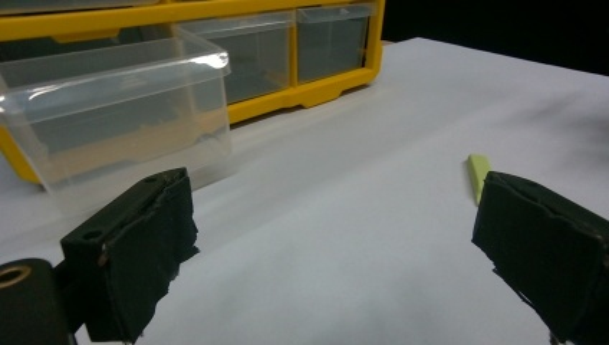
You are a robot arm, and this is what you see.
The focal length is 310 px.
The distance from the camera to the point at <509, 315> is 16.2 cm.
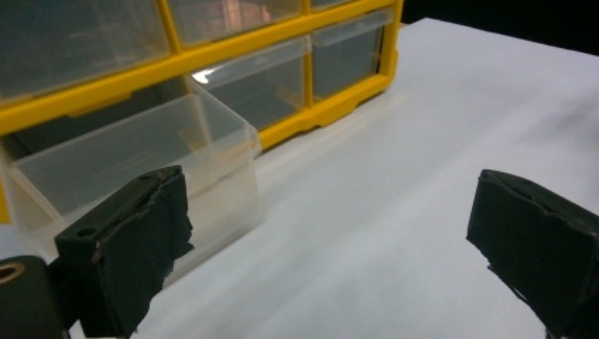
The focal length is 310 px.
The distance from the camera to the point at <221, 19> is 22.7 cm.
